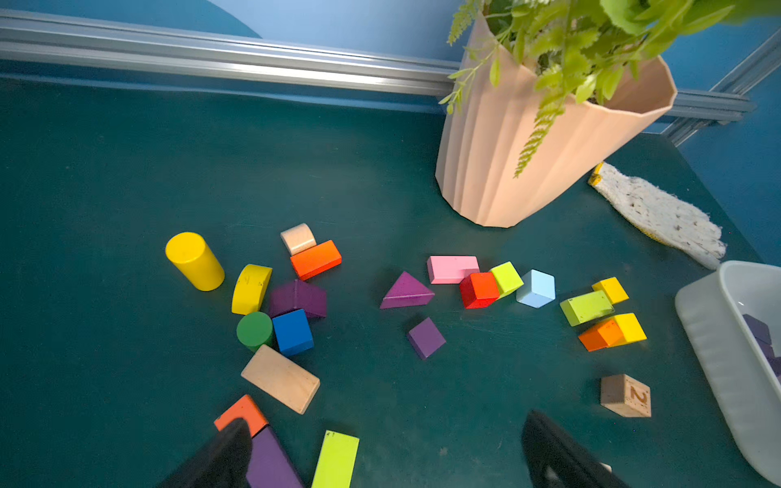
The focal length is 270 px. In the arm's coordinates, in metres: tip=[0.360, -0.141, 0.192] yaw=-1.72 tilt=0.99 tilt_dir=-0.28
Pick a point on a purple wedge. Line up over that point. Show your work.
Purple wedge: at (406, 291)
Where the gripper would land: (345, 424)
Gap right in the image ≈ 0.052 m
Gap up in the image ≈ 0.112 m
Image right, in the arm's axes = (cos(yaw), sin(yaw)) = (cos(-1.72), sin(-1.72)) = (-0.149, -0.989)
Image up, in the arm's axes = (-sin(yaw), cos(yaw)) = (0.989, -0.149)
Move = gap right × image right + gap up × image up = 0.052 × (-0.149, -0.989) + 0.112 × (0.989, -0.149) = (0.103, -0.068) m
Target = tip + move = (0.360, -0.141) + (0.103, -0.068) = (0.463, -0.209) m
Distance to move = √(0.103² + (-0.068)²) = 0.123 m
Lined up already (within 0.02 m)? 0.123 ≥ 0.02, so no
